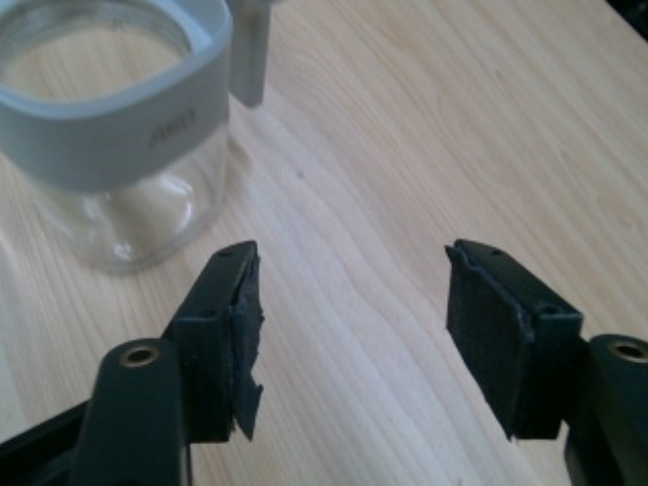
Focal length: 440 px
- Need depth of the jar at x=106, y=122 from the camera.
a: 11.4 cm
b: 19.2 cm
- a
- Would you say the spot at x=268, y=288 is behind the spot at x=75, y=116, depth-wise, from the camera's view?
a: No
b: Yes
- b
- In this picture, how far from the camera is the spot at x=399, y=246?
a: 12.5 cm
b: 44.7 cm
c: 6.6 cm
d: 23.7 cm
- d
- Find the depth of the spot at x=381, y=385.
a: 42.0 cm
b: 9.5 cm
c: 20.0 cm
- c
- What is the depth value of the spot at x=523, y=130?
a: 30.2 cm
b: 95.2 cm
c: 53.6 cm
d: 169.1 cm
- a
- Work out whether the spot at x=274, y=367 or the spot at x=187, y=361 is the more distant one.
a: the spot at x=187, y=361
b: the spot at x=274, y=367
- b
